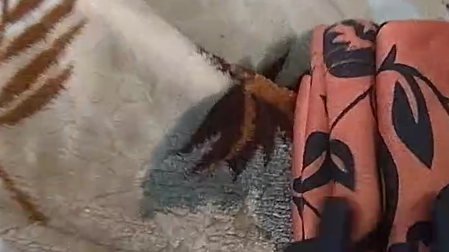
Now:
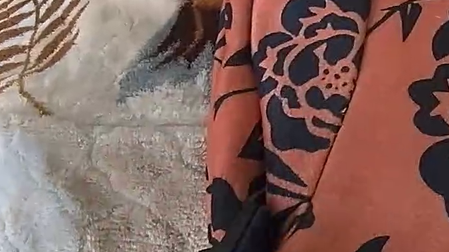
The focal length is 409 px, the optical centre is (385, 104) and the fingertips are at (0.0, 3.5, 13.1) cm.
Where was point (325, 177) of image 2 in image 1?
out of view
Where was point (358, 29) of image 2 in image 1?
out of view
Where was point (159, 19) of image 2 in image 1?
[194, 92]
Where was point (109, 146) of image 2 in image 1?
out of view
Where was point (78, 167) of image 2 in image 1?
out of view
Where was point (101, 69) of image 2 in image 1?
[111, 152]
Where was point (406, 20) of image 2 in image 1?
out of view
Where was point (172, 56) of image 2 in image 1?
[212, 158]
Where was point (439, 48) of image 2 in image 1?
out of view
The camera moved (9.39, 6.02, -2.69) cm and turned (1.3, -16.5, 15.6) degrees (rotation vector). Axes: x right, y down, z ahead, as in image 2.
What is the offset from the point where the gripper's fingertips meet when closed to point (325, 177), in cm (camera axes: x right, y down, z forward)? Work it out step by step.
Same point in image 1: out of view, so can't triangulate
Depth by eye ≈ 11.4 cm
Right of the camera = (x - centre x) * depth / focal length = (325 - 385) * 11.4 / 409 = -1.7 cm
Down from the camera = (y - centre y) * depth / focal length = (177 - 104) * 11.4 / 409 = 2.0 cm
Offset = (right, down, depth) - fingertips = (-1.7, 2.0, 11.4) - (0.0, 3.5, 13.1) = (-1.7, -1.5, -1.7) cm
Is that point where the fingertips would close? maybe
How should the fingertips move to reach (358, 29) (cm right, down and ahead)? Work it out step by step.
Same point in image 1: out of view, so can't triangulate
Depth by eye ≈ 14.0 cm
Right of the camera = (x - centre x) * depth / focal length = (358 - 385) * 14.0 / 409 = -0.9 cm
Down from the camera = (y - centre y) * depth / focal length = (29 - 104) * 14.0 / 409 = -2.6 cm
Offset = (right, down, depth) - fingertips = (-0.9, -2.6, 14.0) - (0.0, 3.5, 13.1) = (-0.9, -6.1, 0.9) cm
Is that point where the fingertips would close? no
